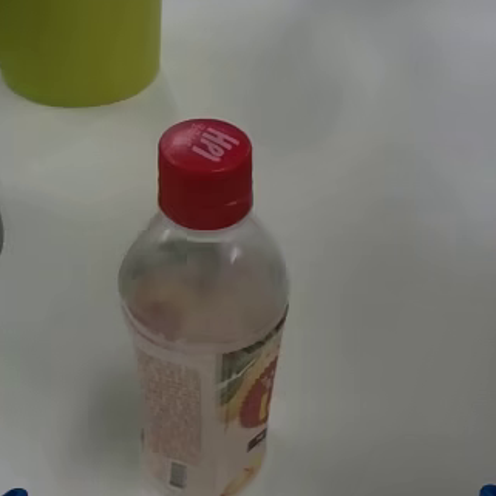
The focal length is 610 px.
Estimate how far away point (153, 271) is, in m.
0.218
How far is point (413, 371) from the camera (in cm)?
40.9
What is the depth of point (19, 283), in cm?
43.3
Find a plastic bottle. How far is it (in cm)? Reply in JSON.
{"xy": [206, 303], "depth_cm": 21.8}
